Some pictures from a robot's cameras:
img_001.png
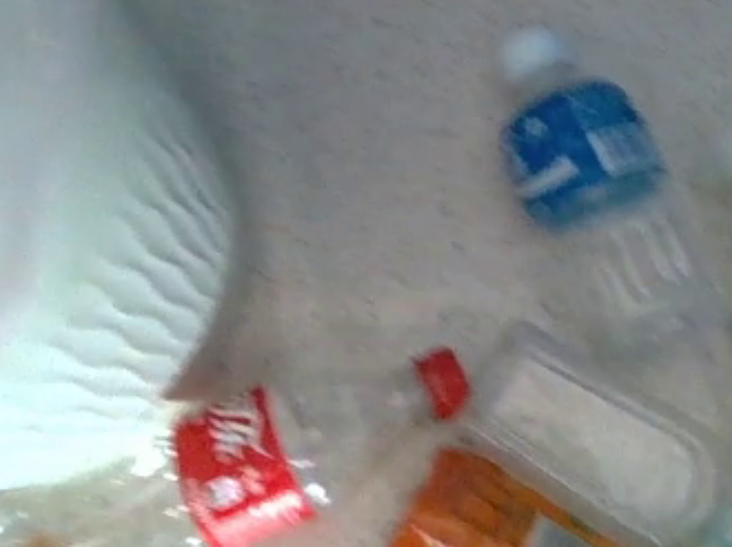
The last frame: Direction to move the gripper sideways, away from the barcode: left.
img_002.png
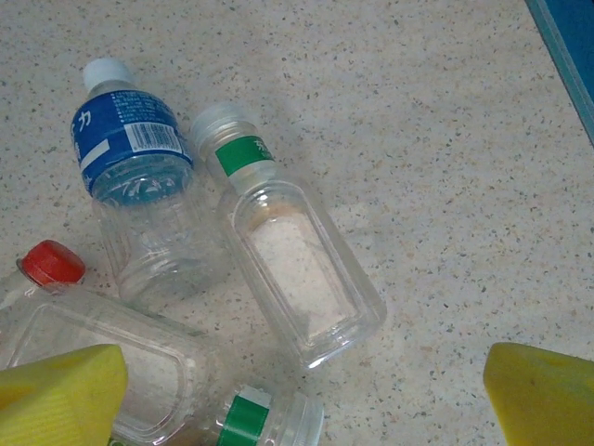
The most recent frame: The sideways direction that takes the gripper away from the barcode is right.
